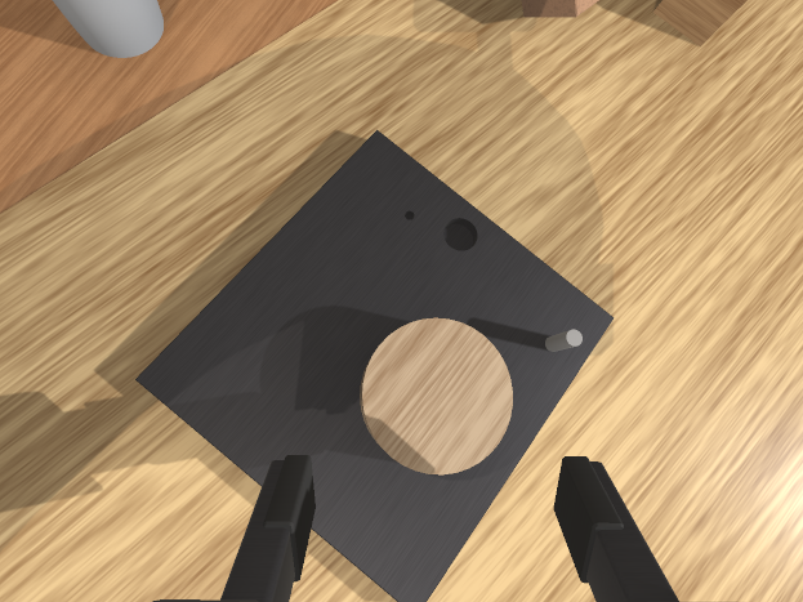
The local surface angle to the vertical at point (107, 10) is 1 deg.
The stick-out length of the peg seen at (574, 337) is 18mm.
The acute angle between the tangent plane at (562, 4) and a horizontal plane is 90 deg.
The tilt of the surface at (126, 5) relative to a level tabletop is 89 deg.
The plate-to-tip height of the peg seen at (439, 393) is 20mm.
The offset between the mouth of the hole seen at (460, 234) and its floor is 7mm.
